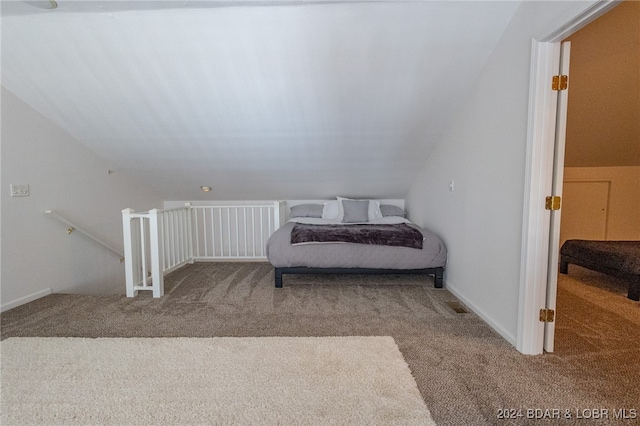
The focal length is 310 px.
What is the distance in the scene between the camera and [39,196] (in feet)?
9.00

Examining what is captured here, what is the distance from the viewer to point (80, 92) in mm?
2695

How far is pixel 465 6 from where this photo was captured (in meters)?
2.03

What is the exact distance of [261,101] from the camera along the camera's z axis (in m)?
2.76

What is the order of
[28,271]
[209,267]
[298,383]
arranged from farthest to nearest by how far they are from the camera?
[209,267]
[28,271]
[298,383]

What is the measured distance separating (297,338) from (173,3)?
7.70 ft

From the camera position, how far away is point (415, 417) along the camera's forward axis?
4.31 feet

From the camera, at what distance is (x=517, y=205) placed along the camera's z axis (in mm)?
1872

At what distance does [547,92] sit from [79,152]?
415 centimetres

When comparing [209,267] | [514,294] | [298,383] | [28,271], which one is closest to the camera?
[298,383]

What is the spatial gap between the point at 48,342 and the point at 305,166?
2.76 meters

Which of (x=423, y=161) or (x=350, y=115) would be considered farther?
(x=423, y=161)

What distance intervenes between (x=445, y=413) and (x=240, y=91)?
8.70ft

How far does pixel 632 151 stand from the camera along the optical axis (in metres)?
3.69

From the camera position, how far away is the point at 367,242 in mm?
3021

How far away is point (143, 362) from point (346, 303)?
155 cm

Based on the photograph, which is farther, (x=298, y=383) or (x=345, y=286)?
(x=345, y=286)

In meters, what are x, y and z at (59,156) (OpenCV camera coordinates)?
(-2.56, -0.56, 3.00)

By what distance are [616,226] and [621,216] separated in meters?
0.15

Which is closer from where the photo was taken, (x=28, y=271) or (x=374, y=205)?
(x=28, y=271)

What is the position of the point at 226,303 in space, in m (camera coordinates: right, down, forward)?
(-0.82, 0.79, 2.67)

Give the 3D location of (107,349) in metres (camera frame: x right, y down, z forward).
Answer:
(-1.31, 0.84, 1.88)

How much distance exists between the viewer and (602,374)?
162 cm
